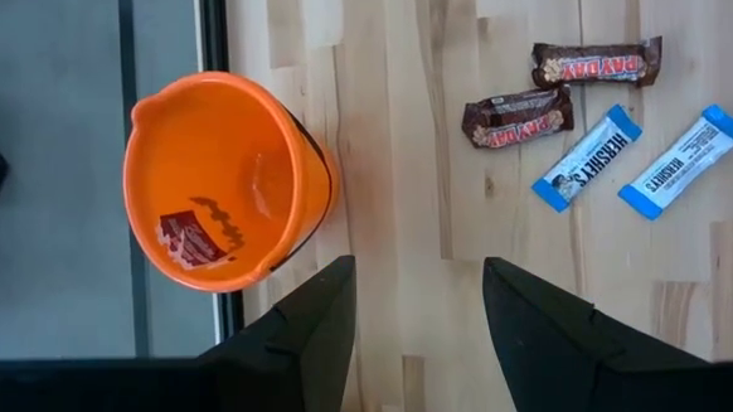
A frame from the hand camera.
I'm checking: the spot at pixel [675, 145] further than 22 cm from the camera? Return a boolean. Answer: true
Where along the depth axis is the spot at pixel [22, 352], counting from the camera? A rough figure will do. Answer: about 193 cm
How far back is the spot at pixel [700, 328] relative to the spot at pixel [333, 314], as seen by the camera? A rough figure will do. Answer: about 24 cm
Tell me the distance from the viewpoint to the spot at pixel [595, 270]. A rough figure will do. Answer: about 34 cm
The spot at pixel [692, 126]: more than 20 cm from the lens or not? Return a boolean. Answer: true
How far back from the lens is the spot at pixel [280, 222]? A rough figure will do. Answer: about 43 cm
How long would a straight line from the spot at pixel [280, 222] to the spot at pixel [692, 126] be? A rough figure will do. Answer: about 38 cm
